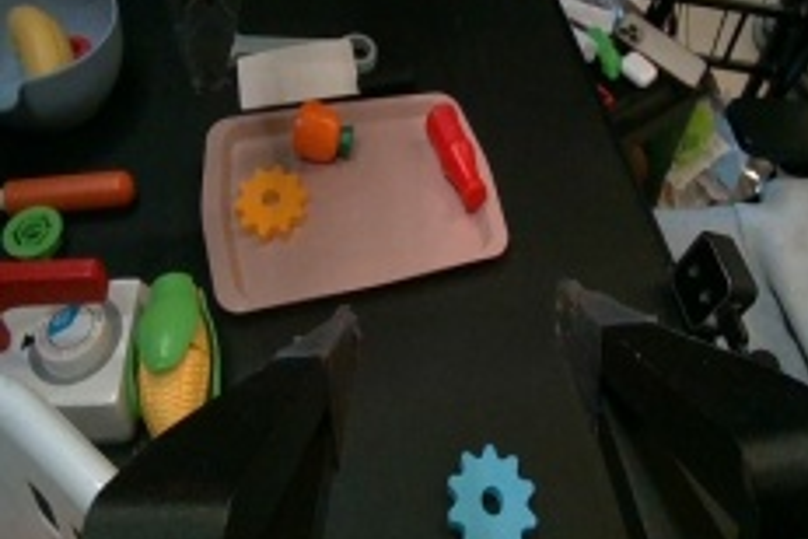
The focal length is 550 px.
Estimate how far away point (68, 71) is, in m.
0.41
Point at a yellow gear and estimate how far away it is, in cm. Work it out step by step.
Position in the image: (274, 201)
Endpoints: (236, 203), (306, 203)
Apparent size = 306 − 236 = 70 px
Physical size ≈ 5.3 cm
Distance = focal length × physical size ÷ apparent size = 550 × 5.3 ÷ 70 = 41.6 cm
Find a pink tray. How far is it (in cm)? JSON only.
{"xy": [379, 257], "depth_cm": 42.1}
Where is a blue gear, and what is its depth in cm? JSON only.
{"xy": [494, 509], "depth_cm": 33.0}
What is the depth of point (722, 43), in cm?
191.2
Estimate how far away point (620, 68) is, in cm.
95.2
